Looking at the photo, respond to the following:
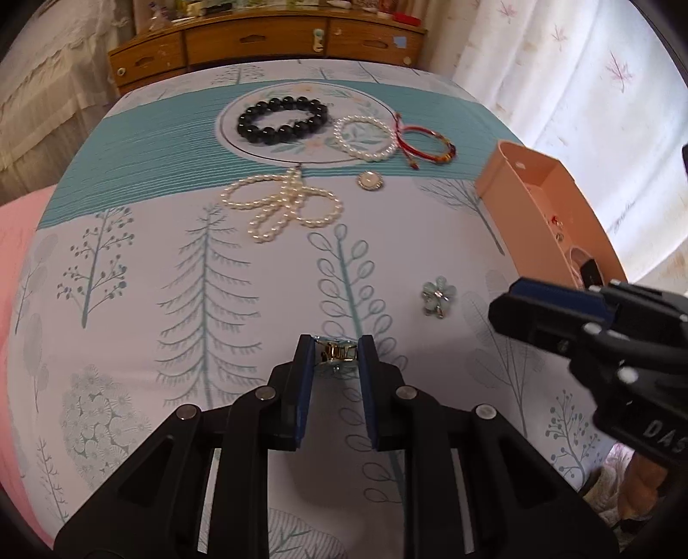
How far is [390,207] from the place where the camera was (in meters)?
0.188

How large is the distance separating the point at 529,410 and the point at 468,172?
22.1 centimetres

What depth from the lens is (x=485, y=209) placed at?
205mm

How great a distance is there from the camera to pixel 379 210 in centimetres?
18.5

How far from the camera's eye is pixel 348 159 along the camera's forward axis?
211 mm

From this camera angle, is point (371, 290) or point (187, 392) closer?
point (187, 392)

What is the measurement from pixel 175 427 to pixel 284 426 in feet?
0.111

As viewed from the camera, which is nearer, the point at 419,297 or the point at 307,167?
the point at 419,297

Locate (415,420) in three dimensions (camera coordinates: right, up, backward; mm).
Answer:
(22, -43, -64)

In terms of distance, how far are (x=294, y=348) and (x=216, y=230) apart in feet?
0.307

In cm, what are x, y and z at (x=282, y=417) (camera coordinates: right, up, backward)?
(-1.7, -4.5, -7.0)

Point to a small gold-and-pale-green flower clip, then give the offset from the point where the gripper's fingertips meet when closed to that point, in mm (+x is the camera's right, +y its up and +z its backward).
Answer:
(336, 354), offset (0, -5, 10)

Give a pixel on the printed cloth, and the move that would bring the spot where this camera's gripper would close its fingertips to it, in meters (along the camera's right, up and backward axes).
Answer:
(172, 241), offset (-0.111, 0.054, -0.023)

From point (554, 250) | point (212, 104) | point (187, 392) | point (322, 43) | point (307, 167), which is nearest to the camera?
point (187, 392)

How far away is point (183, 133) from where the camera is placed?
0.217m

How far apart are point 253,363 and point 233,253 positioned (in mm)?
69

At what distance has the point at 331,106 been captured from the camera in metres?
0.262

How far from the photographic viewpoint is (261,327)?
0.441 ft

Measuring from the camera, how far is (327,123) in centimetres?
24.1
